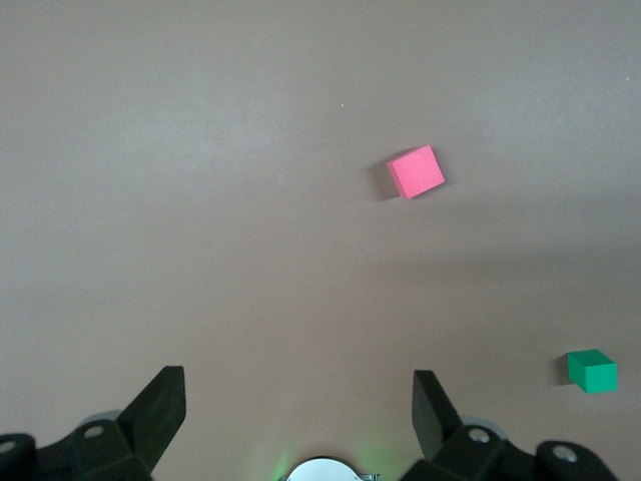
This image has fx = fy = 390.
<question>Quick one: depth of point (275, 175)? A rough figure will do. Tell me briefly.</question>
<answer>About 0.63 meters.</answer>
<question>Please tell me the depth of point (74, 48) as seen from the camera. A rough figure will do. Tell me briefly.</question>
<answer>Somewhere near 0.60 meters.</answer>
<question>What's the length of the vector from point (275, 175) to point (231, 94)? A rough figure will do. Answer in a sentence.</question>
<answer>That's roughly 0.14 meters.</answer>
<question>What's the 3D distance point (444, 442) to point (74, 48)? A rough figure will do. Answer in a sentence.</question>
<answer>It's about 0.74 meters.</answer>
<question>Which of these two is further from the camera: point (416, 199), point (444, 442)? Answer in a sentence.</question>
<answer>That would be point (416, 199).</answer>
<question>Has point (489, 221) got more than 0.3 meters of space between it and the camera? Yes or no?</question>
<answer>Yes.</answer>
<question>Estimate depth: point (231, 94). A rough figure will do. Tell me briefly.</question>
<answer>0.60 meters from the camera.</answer>
<question>camera to point (472, 356) distance pls
A rough figure will do. Tell me briefly.</question>
<answer>Maybe 0.68 meters.</answer>
